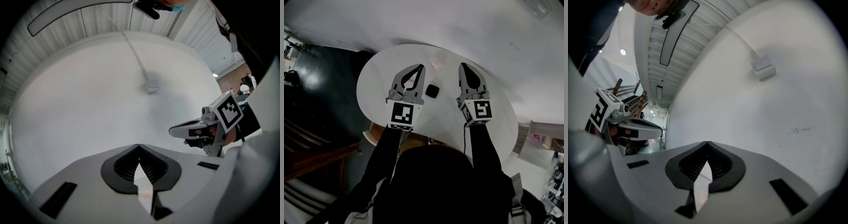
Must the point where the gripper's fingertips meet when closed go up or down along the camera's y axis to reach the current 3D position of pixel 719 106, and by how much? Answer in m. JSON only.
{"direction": "up", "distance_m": 0.082}

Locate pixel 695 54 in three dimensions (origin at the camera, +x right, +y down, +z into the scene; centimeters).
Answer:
(-26.1, -120.0, 114.9)

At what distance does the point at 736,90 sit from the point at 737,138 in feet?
0.79

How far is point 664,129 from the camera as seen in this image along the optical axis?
3355 mm

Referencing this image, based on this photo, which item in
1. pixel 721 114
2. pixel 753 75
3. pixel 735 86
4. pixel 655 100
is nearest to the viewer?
pixel 753 75

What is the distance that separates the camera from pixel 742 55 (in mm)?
311

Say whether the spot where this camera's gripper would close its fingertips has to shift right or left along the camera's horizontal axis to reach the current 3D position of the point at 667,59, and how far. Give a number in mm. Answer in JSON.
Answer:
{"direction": "left", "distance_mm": 694}

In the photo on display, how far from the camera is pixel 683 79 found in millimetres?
1758

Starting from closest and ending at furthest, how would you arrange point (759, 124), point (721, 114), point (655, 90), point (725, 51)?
point (759, 124) → point (721, 114) → point (725, 51) → point (655, 90)

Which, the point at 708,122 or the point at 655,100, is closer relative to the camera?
the point at 708,122

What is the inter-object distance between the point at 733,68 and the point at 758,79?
0.630 feet

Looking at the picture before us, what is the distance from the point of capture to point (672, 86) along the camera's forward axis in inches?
88.87

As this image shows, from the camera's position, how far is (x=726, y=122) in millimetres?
339

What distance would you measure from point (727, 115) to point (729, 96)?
4.15 inches

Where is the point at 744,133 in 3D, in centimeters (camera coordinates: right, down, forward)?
(15.6, 9.7, 25.2)

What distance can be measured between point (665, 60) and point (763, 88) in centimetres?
143.9

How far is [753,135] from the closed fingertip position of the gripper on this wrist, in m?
0.22

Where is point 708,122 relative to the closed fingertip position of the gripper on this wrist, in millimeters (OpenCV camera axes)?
(16, 31, 352)

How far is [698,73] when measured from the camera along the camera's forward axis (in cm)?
83.0

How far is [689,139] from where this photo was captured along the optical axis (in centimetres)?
65.2

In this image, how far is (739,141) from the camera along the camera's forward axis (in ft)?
0.85

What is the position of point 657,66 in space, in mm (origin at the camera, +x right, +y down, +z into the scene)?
(-1329, -1185, 1337)

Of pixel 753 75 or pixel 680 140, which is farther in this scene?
pixel 680 140

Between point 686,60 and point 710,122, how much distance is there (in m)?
1.58

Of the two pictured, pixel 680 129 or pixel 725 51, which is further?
pixel 680 129

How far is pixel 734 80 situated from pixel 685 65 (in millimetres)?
1606

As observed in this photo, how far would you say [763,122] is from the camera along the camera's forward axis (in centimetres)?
20.0
